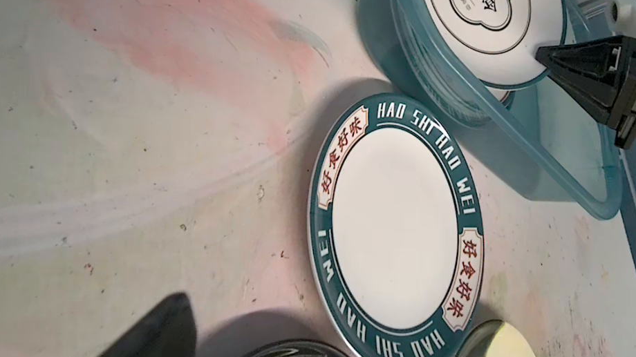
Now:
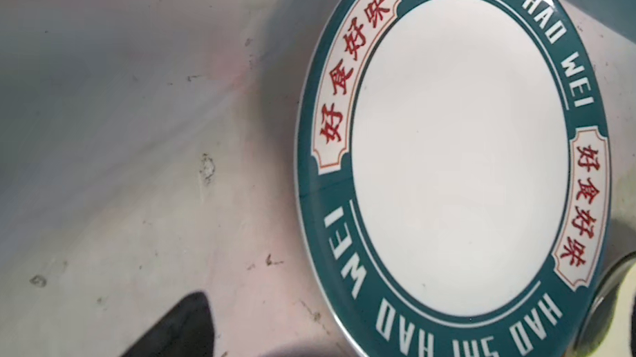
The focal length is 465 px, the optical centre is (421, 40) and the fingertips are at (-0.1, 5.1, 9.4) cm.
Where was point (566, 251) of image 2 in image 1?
[451, 306]
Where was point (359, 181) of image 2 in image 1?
[334, 221]
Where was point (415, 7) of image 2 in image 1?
[375, 130]
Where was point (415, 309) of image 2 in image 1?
[357, 308]
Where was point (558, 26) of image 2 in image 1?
[455, 159]
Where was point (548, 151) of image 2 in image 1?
[444, 238]
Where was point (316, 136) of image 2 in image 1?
[319, 186]
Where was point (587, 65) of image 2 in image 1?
[473, 188]
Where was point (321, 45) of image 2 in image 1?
[327, 139]
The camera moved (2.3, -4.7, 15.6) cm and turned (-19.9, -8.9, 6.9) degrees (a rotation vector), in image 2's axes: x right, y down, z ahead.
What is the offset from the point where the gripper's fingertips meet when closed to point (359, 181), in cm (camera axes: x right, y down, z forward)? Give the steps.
In image 1: (334, 221)
Lens distortion: small, but non-square pixels can throw off triangulation
Depth ≈ 17.6 cm
Right of the camera ≈ -2.3 cm
Down from the camera ≈ 5.0 cm
From the fingertips = (right, down, depth) - fingertips = (-2.3, 5.0, 17.6) - (-0.1, 5.1, 9.4) = (-2.2, -0.1, 8.2) cm
Would the fingertips close on that exact spot? no
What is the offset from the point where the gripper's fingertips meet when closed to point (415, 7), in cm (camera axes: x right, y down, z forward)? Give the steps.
In image 1: (375, 130)
Lens distortion: small, but non-square pixels can throw off triangulation
Depth ≈ 20.3 cm
Right of the camera = (x - centre x) × depth / focal length = (415 - 421) × 20.3 / 465 = -0.3 cm
Down from the camera = (y - centre y) × depth / focal length = (7 - 40) × 20.3 / 465 = -1.4 cm
From the fingertips = (right, down, depth) - fingertips = (-0.3, -1.4, 20.3) - (-0.1, 5.1, 9.4) = (-0.2, -6.5, 10.9) cm
Would the fingertips close on that exact spot? no
